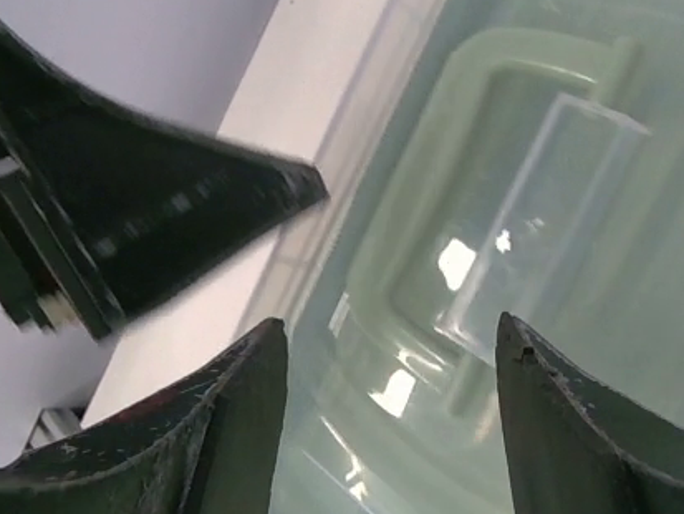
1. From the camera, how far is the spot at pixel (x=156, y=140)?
19.2 cm
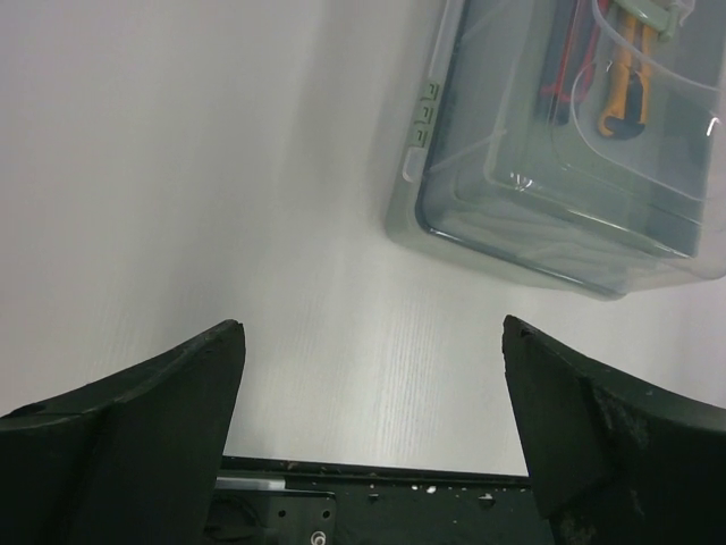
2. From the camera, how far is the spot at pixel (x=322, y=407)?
41.1 cm
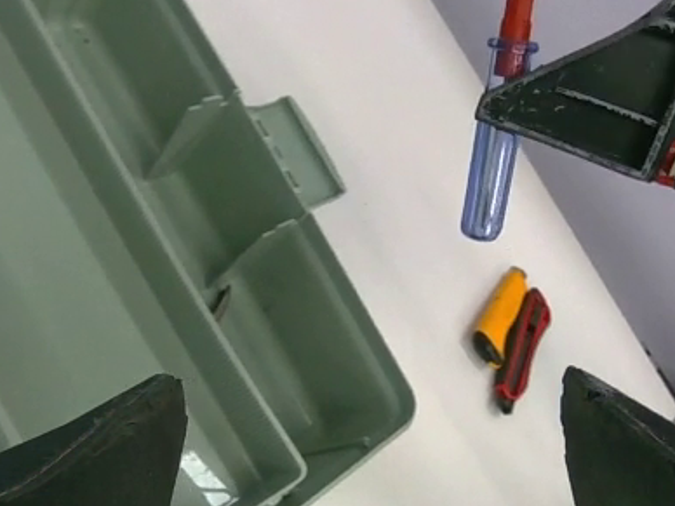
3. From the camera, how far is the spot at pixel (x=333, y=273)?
48.4 cm
